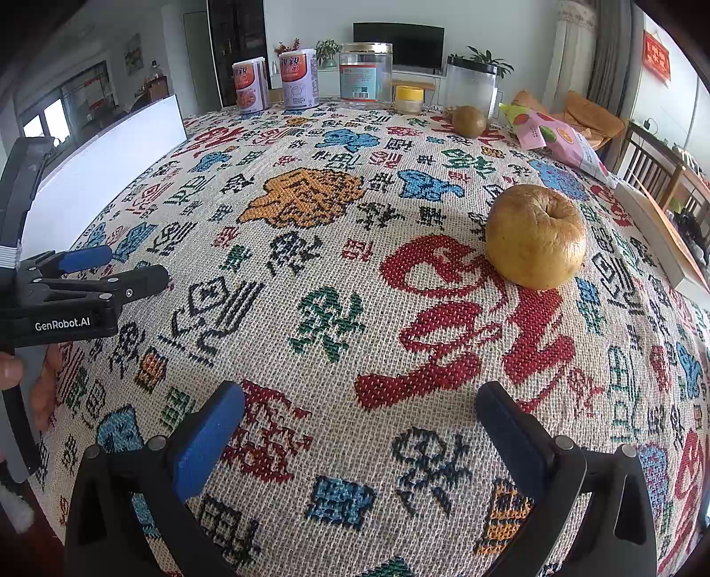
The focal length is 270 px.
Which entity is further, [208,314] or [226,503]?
[208,314]

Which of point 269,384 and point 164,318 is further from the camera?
point 164,318

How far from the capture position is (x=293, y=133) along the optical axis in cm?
29.6

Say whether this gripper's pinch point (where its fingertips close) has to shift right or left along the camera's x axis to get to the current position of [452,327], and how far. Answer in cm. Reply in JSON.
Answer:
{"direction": "right", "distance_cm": 4.6}

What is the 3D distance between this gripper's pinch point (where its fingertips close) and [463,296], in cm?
7.1

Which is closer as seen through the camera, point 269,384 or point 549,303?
point 269,384

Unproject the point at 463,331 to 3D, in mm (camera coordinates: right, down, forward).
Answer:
(52, 13, 129)

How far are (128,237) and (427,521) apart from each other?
1.015 feet

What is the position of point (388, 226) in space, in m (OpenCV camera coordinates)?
(0.020, -0.053, 0.177)

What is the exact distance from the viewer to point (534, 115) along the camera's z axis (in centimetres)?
27.7

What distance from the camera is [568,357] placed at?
116 millimetres

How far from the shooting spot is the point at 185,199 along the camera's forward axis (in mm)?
216

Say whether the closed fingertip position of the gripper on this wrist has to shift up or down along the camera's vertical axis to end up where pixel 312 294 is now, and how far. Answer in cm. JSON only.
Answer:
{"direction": "up", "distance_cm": 4.2}

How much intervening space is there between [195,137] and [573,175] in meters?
0.615

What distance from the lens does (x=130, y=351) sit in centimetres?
12.0

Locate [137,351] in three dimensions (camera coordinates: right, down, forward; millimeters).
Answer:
(-130, 27, 120)

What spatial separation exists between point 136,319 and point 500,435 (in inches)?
8.05

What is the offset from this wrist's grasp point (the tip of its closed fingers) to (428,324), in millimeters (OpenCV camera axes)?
(33, -27, 2)

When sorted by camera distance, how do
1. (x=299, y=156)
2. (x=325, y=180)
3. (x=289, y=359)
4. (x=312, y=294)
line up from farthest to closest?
1. (x=299, y=156)
2. (x=325, y=180)
3. (x=312, y=294)
4. (x=289, y=359)

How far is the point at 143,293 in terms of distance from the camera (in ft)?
0.415

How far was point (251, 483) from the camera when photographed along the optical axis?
0.087 meters

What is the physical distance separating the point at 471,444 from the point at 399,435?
0.031m

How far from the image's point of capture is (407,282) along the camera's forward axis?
14.8 cm

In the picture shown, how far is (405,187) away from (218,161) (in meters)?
0.229

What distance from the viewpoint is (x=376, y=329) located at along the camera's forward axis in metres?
0.130

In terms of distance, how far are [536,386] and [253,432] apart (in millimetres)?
132

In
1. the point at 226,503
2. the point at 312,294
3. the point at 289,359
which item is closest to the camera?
the point at 226,503
